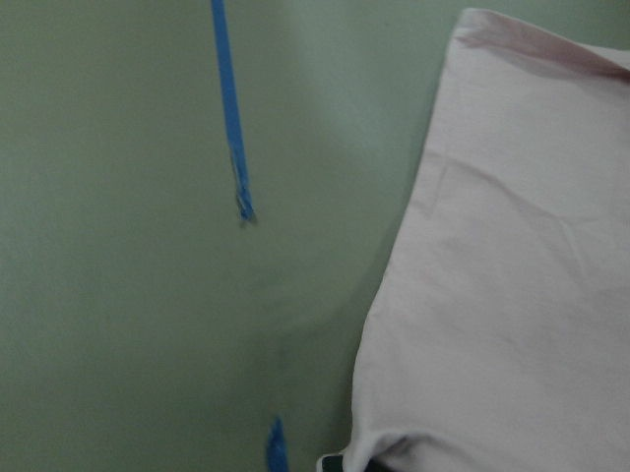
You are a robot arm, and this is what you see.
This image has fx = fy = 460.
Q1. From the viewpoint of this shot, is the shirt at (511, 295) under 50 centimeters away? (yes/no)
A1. yes

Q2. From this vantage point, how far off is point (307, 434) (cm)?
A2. 22.1 centimeters

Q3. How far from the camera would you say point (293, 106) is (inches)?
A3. 12.1 inches

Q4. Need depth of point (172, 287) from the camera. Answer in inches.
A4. 10.2 inches

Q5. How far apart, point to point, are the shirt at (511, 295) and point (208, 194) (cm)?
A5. 18.4 centimeters

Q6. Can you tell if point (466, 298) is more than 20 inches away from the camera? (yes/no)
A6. no

